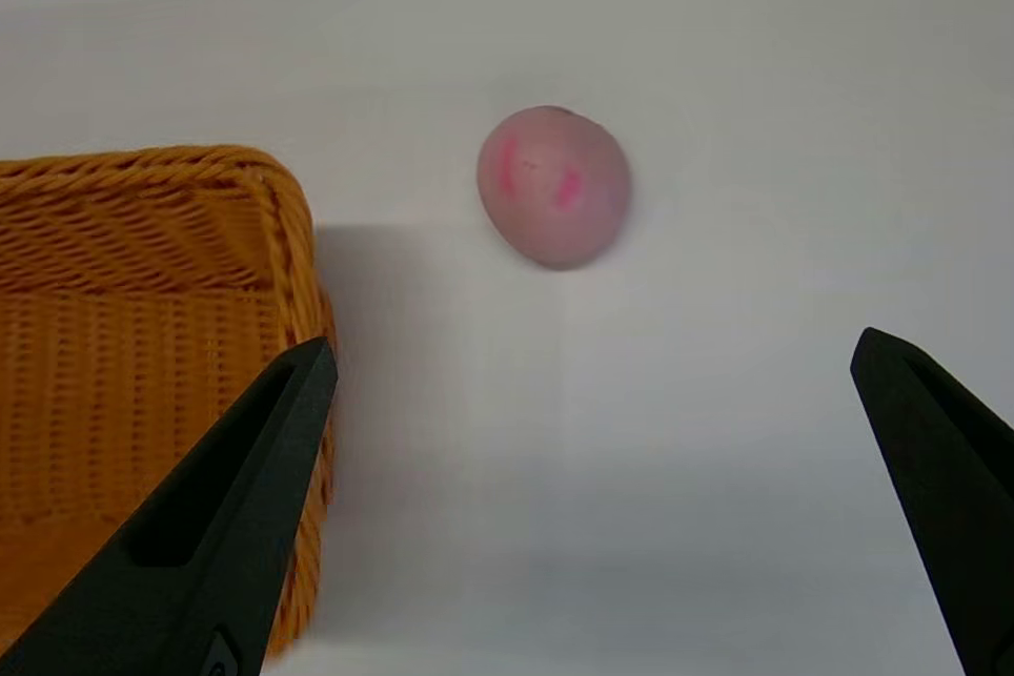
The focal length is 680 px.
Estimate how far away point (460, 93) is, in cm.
33.8
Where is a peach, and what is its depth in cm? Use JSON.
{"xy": [554, 186], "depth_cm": 28.6}
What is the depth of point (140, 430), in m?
0.339
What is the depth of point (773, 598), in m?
0.308
